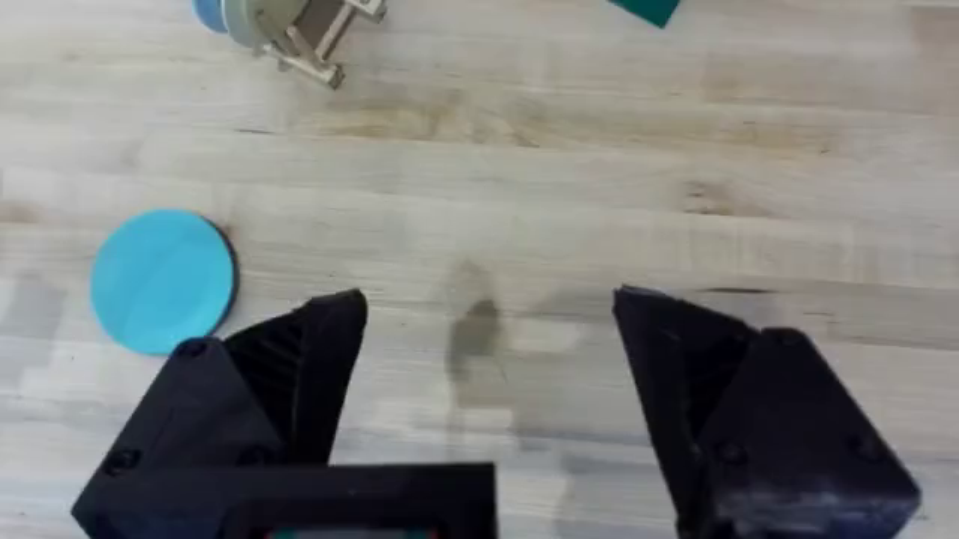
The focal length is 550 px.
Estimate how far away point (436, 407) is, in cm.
41.9
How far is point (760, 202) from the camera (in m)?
0.427
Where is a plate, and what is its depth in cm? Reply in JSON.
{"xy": [162, 280], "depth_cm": 43.7}
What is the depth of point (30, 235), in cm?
45.1
